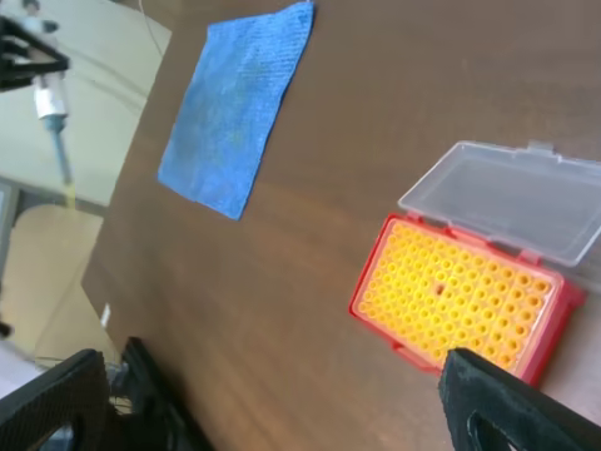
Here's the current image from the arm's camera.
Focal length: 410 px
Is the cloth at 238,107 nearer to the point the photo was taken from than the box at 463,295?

no

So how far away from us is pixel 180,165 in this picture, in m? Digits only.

0.71

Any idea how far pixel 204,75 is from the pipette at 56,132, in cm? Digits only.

30

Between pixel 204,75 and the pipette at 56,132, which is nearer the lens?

pipette at 56,132

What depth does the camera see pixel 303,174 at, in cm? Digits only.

48

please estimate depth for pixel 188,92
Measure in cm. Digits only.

76

